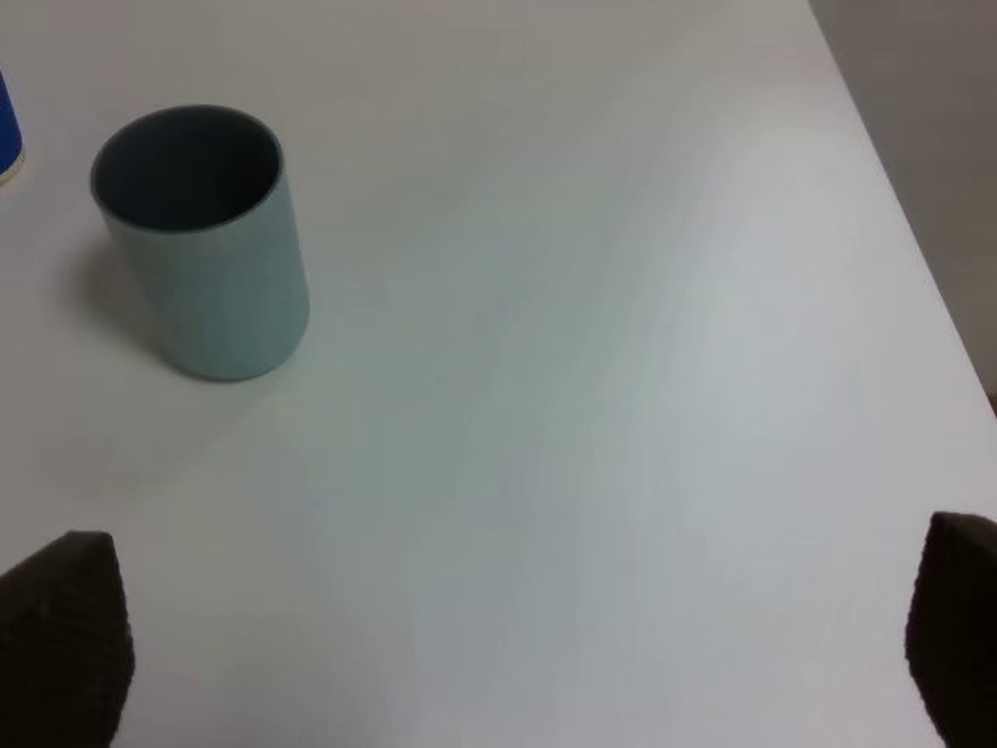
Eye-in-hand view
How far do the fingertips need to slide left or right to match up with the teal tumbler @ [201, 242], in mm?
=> 101 millimeters left.
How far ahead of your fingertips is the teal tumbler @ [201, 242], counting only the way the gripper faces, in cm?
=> 20.6 centimeters.
